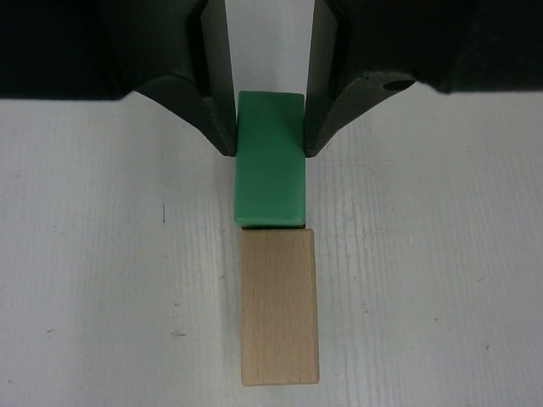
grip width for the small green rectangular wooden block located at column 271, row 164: 2.9 cm
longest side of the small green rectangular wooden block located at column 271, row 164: 5.9 cm
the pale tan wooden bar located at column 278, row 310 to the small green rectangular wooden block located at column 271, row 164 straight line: 5.8 cm
